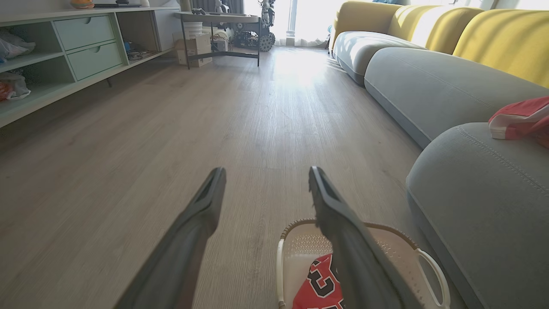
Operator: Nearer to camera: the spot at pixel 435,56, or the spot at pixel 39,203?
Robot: In the comparison between the spot at pixel 435,56 and the spot at pixel 39,203, the closer to the camera is the spot at pixel 39,203.
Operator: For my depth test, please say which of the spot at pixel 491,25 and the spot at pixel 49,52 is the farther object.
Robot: Given the spot at pixel 491,25 and the spot at pixel 49,52, the farther one from the lens is the spot at pixel 491,25.
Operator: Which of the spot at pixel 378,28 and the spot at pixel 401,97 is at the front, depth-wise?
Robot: In the depth comparison of the spot at pixel 378,28 and the spot at pixel 401,97, the closer one is the spot at pixel 401,97.
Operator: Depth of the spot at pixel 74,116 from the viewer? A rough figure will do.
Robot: The picture puts the spot at pixel 74,116 at a depth of 118 cm.
